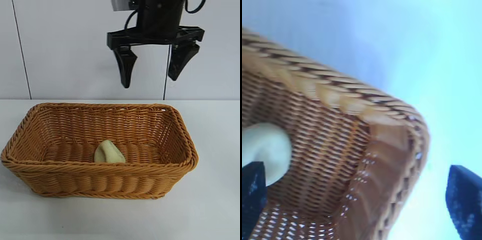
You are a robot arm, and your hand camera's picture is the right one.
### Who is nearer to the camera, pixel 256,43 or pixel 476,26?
pixel 256,43

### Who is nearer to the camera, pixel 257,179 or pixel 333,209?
pixel 257,179

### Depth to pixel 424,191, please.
28.3 cm

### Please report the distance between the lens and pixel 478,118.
27.1 cm

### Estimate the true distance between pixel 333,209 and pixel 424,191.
10.3 cm

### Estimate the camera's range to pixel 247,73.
26.8 cm

